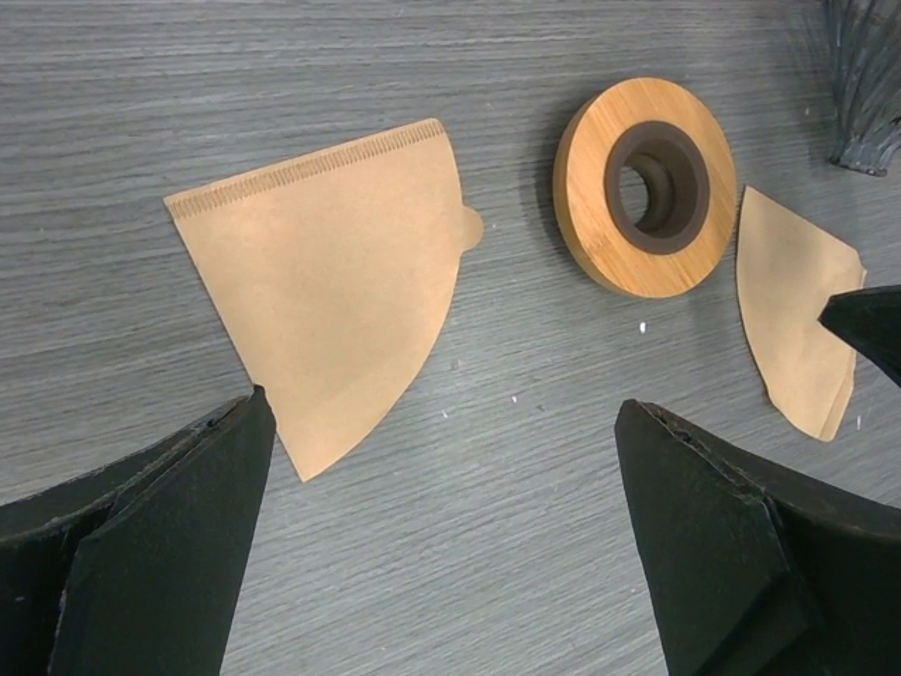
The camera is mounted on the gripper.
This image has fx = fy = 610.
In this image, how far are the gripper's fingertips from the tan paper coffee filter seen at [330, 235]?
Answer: about 119mm
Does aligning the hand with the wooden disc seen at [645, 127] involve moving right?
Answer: yes
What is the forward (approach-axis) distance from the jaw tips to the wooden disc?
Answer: about 167mm
